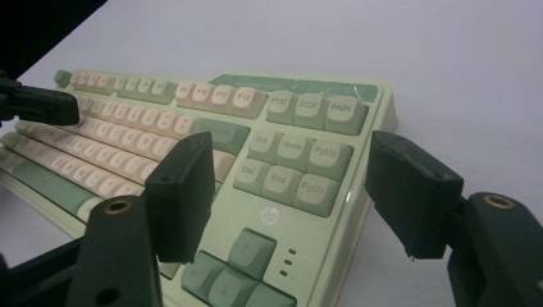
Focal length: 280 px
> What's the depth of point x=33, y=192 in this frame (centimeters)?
22.2
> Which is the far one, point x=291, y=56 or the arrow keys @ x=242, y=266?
point x=291, y=56
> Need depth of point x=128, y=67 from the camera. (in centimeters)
35.2
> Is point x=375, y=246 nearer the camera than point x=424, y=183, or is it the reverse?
point x=424, y=183
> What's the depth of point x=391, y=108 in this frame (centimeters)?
15.4
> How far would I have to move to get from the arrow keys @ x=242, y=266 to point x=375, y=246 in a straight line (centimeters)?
6.8
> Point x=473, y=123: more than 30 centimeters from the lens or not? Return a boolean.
false
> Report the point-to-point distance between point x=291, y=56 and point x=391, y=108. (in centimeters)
12.3
